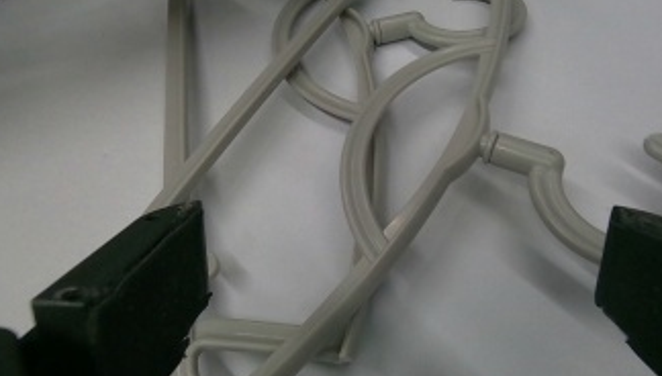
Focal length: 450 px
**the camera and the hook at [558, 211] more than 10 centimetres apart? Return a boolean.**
true

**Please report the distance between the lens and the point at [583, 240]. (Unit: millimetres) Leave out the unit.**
157

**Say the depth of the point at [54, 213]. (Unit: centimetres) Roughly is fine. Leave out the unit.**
21

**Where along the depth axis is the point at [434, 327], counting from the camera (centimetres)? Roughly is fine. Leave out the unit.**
15

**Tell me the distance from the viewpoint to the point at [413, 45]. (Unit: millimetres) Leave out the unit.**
235

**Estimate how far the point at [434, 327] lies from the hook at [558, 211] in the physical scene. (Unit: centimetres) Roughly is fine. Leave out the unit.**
7

